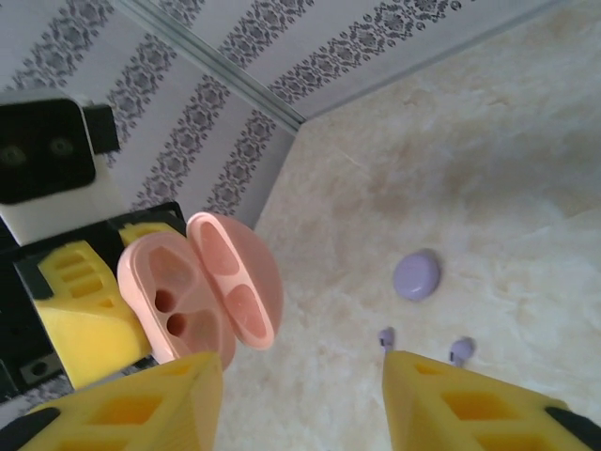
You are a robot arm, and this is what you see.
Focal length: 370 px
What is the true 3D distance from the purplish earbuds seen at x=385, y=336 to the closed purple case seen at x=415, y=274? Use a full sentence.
The purplish earbuds seen at x=385, y=336 and the closed purple case seen at x=415, y=274 sit about 7.1cm from each other.
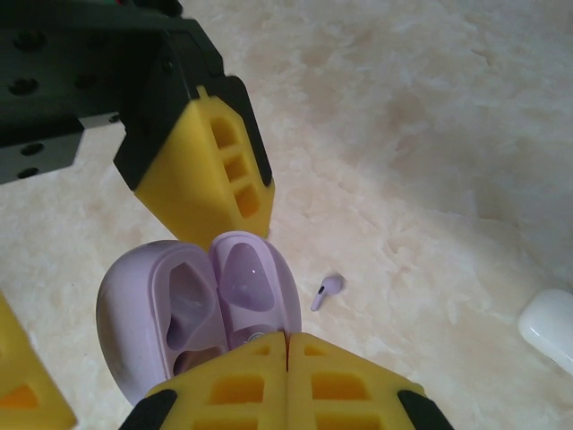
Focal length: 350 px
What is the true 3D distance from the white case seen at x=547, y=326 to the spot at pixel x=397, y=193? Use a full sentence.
The white case seen at x=547, y=326 and the spot at pixel x=397, y=193 sit about 14.9cm from each other.
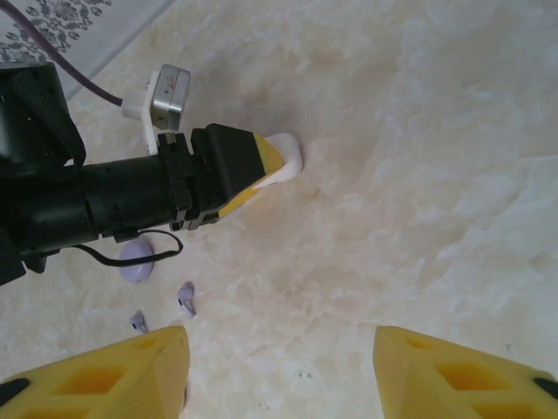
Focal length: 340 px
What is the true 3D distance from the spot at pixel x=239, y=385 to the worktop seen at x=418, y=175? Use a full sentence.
The spot at pixel x=239, y=385 and the worktop seen at x=418, y=175 sit about 24.5cm from each other.
